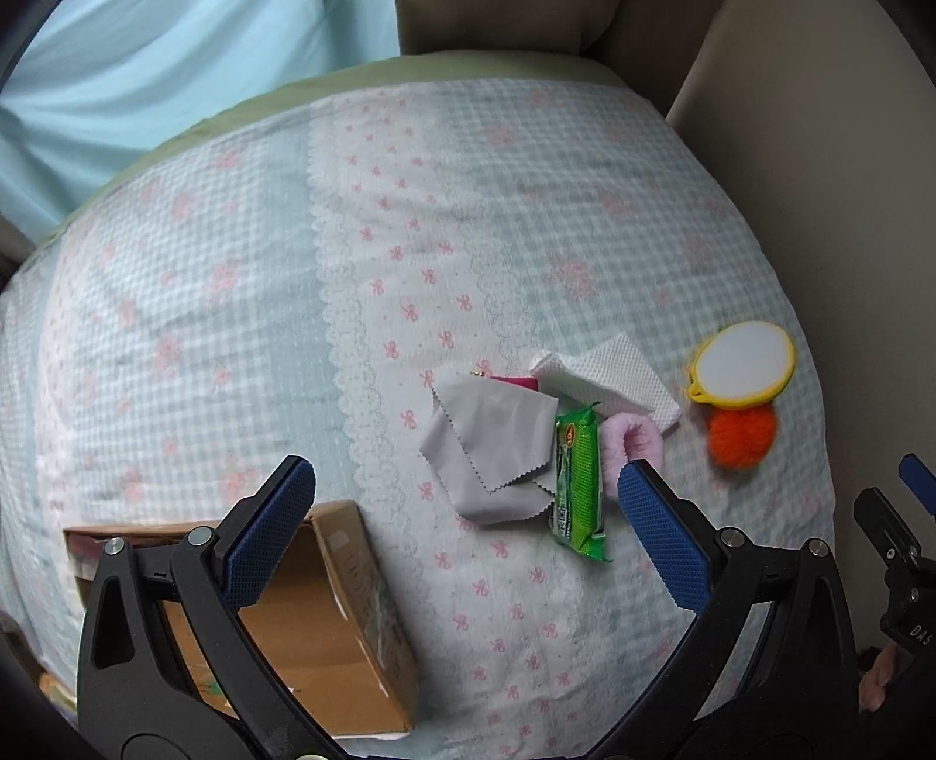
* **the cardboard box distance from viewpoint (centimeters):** 23.0
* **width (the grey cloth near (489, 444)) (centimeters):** 9.7
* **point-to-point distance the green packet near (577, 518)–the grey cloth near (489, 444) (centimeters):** 8.1
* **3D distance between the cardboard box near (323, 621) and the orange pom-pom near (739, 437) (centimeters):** 39.3
